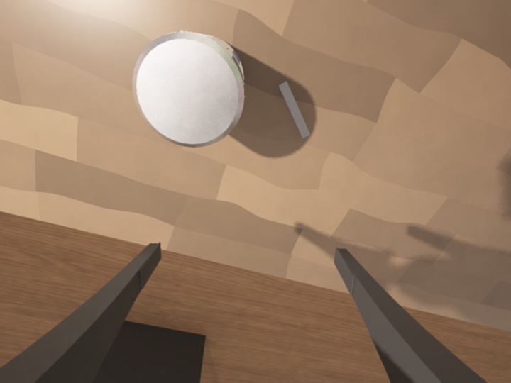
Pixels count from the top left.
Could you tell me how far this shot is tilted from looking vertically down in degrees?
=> 29
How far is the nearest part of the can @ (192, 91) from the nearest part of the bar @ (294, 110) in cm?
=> 4
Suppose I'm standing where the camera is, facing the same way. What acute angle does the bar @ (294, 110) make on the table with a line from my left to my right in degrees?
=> 62
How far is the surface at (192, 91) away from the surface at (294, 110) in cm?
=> 14
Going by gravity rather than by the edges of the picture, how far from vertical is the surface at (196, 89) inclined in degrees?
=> 90
